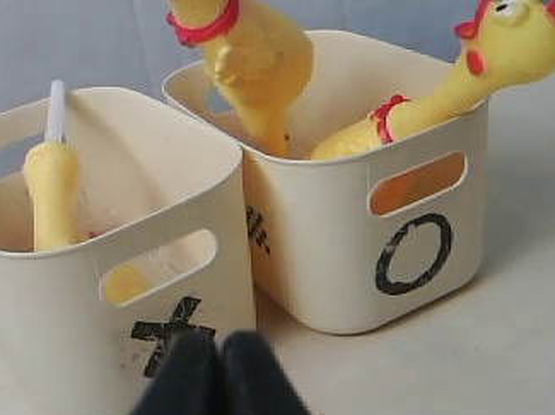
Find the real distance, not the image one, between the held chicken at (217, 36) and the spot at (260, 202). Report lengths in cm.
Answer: Approx. 11.4 centimetres
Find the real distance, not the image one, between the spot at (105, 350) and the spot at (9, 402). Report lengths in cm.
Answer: Approx. 11.8 centimetres
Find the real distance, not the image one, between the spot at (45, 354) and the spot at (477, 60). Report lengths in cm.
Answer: Approx. 31.3 centimetres
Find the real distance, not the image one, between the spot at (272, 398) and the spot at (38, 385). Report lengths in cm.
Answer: Approx. 47.4 centimetres
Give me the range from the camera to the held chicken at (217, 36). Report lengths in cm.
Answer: Approx. 54.9 centimetres
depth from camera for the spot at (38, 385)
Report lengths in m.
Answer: Approx. 0.536 metres
